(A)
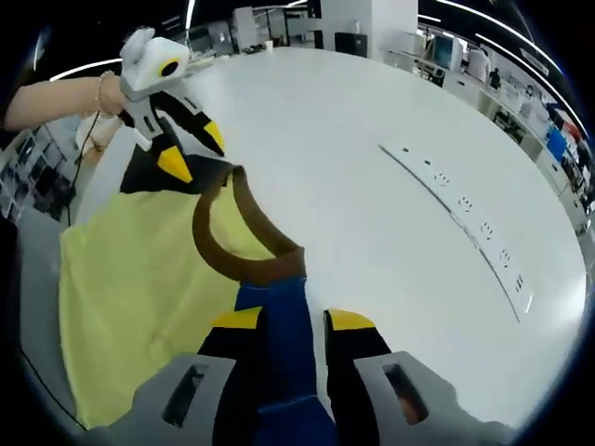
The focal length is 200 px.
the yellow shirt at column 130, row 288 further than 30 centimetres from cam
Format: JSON {"answer": false}
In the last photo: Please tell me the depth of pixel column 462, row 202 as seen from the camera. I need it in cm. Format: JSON {"answer_cm": 16.4}
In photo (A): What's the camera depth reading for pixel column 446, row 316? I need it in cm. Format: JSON {"answer_cm": 10.8}
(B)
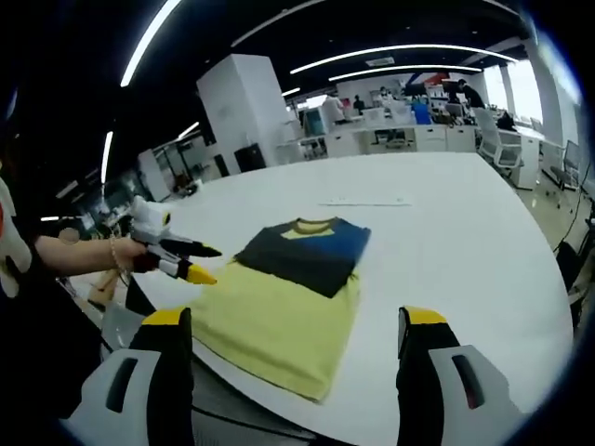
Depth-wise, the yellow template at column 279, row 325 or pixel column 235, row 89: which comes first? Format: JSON {"answer": "yellow template at column 279, row 325"}
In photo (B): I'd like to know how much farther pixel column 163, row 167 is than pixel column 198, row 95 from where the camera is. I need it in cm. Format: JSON {"answer_cm": 266.7}
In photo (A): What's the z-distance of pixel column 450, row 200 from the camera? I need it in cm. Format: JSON {"answer_cm": 16.8}
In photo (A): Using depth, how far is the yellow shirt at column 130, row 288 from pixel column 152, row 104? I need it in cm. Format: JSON {"answer_cm": 20.0}
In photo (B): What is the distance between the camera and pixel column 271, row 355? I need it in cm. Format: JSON {"answer_cm": 26.0}
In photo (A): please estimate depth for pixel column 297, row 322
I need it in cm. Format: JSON {"answer_cm": 11.5}
